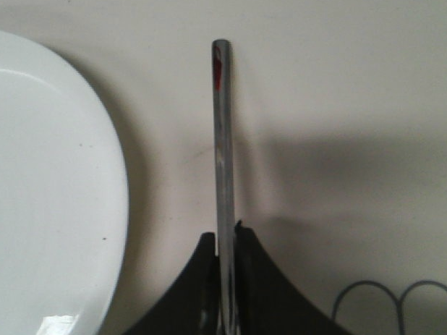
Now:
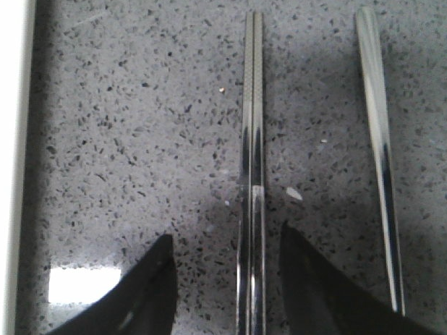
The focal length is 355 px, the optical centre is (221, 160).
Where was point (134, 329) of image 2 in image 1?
on the gripper
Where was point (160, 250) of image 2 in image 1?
on the gripper
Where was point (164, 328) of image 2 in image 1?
on the gripper
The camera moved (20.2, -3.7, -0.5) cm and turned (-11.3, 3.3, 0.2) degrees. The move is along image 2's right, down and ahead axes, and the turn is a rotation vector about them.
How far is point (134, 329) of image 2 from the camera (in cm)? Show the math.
Same point in image 1: it moves with the camera, so can't triangulate
Estimated depth ≈ 6.6 cm
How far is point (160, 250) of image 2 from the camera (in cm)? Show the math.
Same point in image 1: it moves with the camera, so can't triangulate
Estimated depth ≈ 9.9 cm
